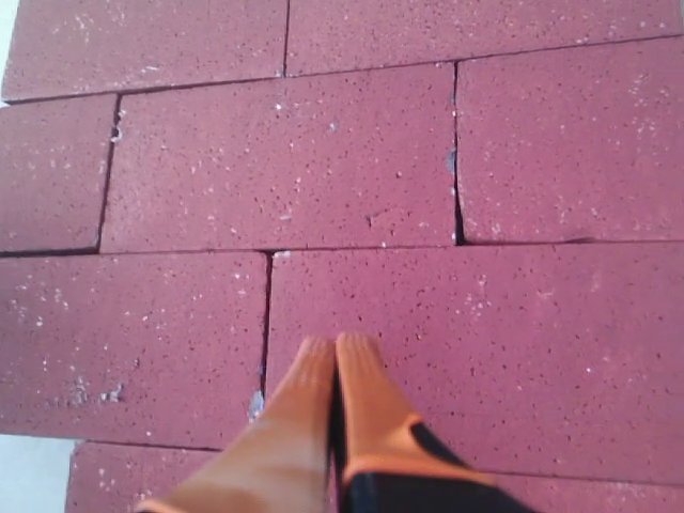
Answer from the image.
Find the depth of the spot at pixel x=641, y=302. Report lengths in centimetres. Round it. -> 27 centimetres
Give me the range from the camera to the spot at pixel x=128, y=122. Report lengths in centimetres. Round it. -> 38 centimetres
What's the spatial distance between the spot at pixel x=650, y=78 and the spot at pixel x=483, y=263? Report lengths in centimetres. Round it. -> 14 centimetres
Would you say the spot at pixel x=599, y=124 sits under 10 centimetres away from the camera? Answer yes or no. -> no
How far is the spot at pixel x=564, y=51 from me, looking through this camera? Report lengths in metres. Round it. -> 0.31 metres
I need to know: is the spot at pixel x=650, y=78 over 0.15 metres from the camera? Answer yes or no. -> yes
